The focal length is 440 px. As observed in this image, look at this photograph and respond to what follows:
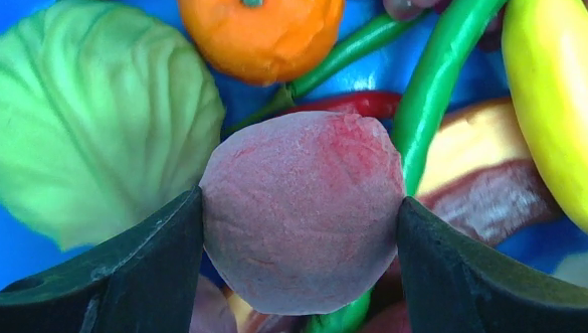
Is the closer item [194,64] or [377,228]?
[377,228]

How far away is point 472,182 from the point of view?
0.665ft

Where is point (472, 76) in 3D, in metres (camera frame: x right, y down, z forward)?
(0.089, -0.044, 0.210)

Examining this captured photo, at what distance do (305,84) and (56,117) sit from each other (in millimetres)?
106

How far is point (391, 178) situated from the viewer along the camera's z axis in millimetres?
133

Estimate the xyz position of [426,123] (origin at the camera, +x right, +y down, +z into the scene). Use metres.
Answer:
(0.053, -0.017, 0.170)

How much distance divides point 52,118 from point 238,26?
73 mm

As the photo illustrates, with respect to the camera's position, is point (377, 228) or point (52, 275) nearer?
point (52, 275)

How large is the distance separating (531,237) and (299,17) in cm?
16.4

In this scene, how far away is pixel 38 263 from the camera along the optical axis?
0.678 ft

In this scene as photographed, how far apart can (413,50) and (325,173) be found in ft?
0.371

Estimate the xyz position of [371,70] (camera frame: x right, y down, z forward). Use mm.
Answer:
(39, -48, 214)

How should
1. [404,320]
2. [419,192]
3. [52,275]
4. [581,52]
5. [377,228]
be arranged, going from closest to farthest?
[52,275], [377,228], [581,52], [404,320], [419,192]

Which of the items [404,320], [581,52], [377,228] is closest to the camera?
[377,228]

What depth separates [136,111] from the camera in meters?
0.149

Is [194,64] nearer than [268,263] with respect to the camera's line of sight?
No

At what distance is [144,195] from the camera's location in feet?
0.518

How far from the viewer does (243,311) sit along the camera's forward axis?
0.212m

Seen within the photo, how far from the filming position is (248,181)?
131 mm

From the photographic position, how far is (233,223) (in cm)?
13.2

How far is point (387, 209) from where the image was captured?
0.436 feet

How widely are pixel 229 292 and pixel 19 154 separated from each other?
11.0 centimetres

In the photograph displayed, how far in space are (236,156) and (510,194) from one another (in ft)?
0.458
